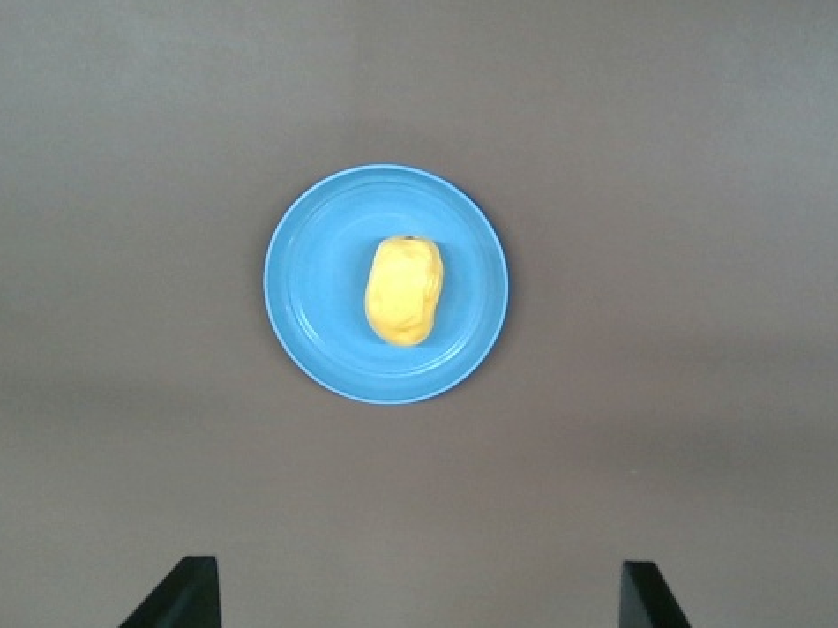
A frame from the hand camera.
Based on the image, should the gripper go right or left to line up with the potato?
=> left
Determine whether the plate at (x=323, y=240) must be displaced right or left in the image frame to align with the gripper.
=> right
